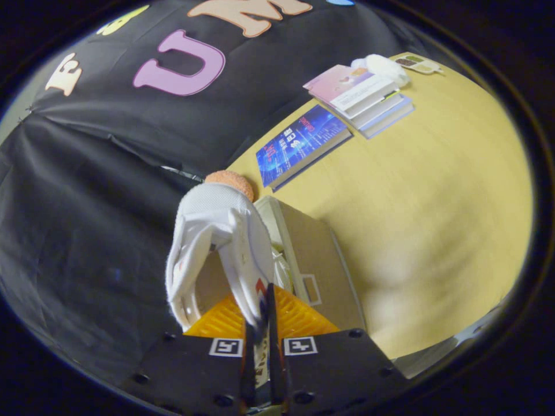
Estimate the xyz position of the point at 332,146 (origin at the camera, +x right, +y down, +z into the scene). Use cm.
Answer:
(13.6, -17.1, 42.6)

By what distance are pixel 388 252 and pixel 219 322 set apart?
285mm

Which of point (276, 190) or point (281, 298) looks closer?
point (281, 298)

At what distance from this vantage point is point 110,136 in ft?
1.775

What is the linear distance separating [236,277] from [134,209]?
2.427 feet

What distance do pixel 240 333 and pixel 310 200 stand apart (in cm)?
37.6

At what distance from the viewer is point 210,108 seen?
2.122ft

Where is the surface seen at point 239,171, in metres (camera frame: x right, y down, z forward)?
(-0.147, -0.165, 0.714)

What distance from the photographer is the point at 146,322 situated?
0.401 m

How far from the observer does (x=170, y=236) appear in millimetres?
673

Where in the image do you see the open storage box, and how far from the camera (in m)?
[317, 259], 0.230 m

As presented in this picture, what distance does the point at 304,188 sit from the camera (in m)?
0.452

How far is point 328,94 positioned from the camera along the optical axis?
0.378 m

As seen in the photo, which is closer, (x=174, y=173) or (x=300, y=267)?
(x=300, y=267)

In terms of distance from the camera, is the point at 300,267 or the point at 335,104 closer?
the point at 300,267

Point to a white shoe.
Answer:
(218,243)

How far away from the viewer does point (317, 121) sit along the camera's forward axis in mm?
460

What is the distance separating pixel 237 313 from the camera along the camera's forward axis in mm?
96

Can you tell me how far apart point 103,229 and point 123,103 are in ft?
1.949
